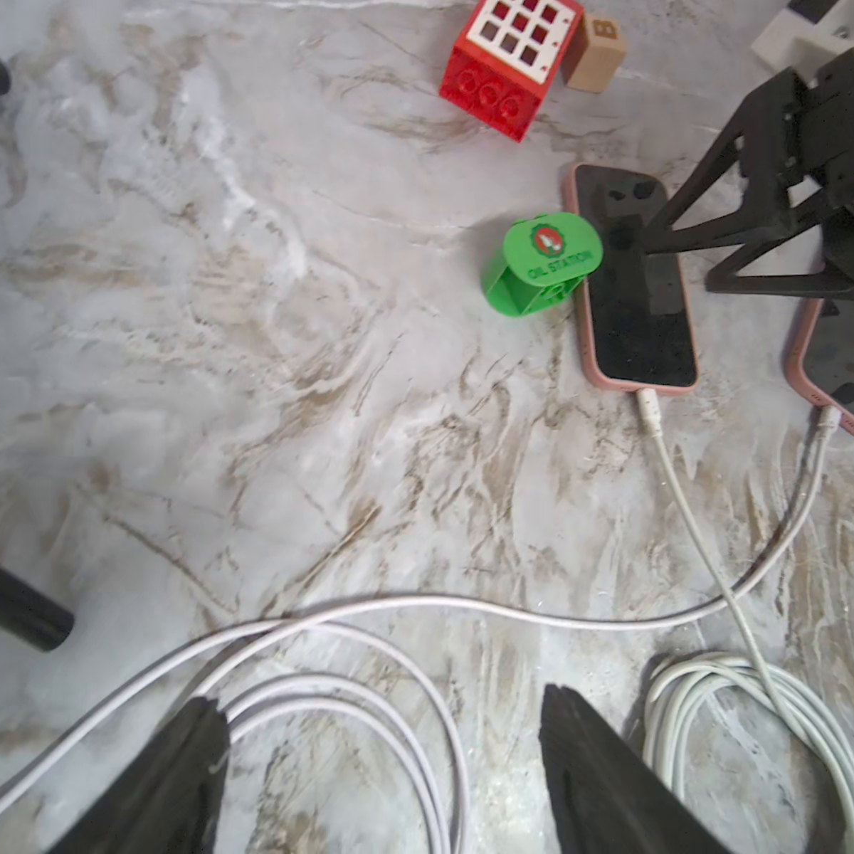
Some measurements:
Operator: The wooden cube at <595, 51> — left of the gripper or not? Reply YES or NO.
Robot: NO.
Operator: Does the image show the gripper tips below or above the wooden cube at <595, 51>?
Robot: Below.
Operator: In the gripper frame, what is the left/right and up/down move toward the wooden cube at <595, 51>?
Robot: Right: 14.4 cm; up: 16.4 cm.
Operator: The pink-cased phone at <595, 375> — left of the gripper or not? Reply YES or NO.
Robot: NO.
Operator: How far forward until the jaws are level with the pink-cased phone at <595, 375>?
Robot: 20.6 cm.
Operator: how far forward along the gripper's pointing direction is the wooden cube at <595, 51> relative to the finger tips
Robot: 34.4 cm.
